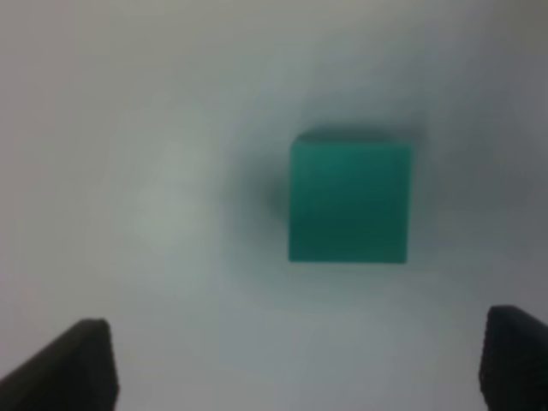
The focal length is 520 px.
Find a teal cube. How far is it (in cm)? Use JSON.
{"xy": [348, 199], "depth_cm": 17.0}
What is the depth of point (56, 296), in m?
0.216
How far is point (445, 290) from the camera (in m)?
0.208
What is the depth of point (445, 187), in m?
0.203
